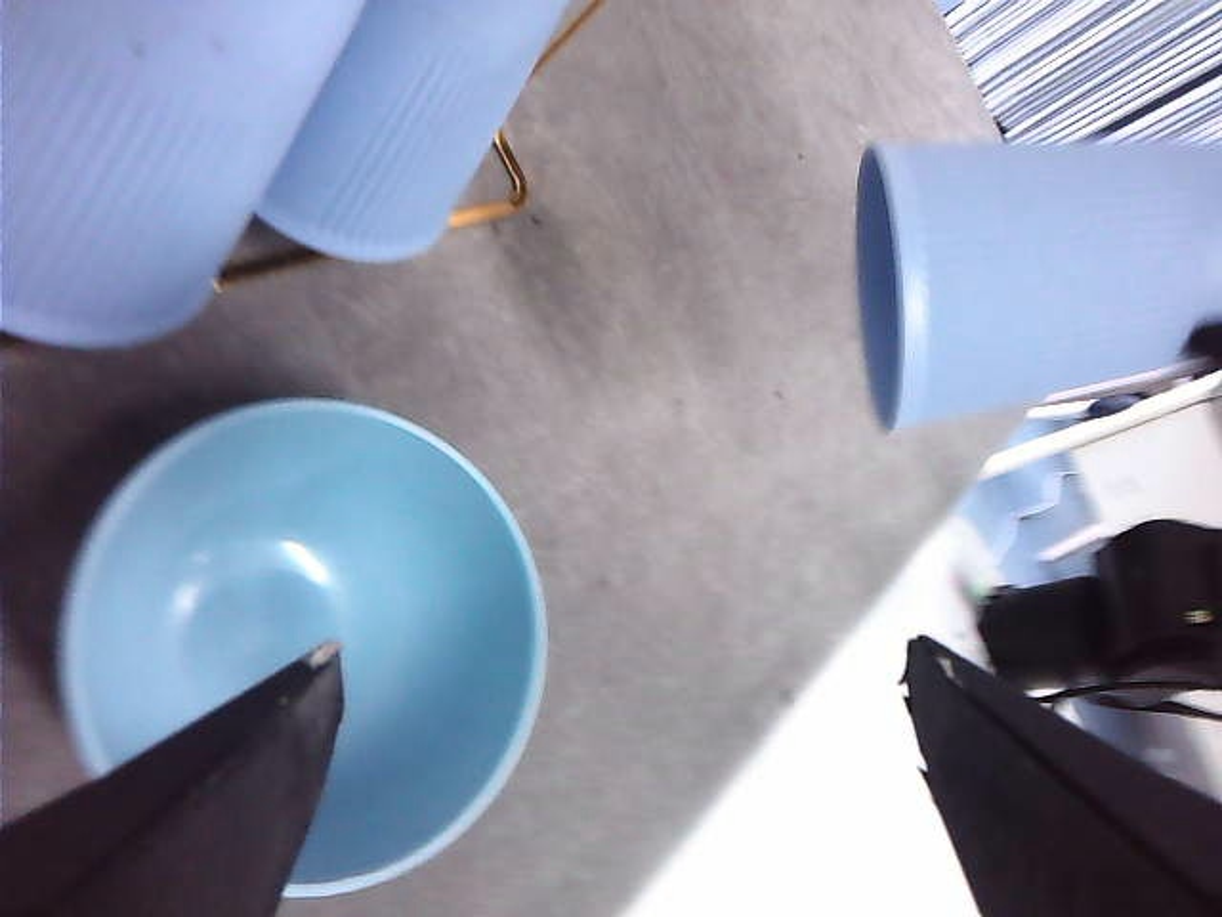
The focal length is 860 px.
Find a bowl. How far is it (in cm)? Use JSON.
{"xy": [287, 629], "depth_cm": 25.5}
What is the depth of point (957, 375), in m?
0.232
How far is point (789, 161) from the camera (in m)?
0.558
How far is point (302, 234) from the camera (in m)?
0.255
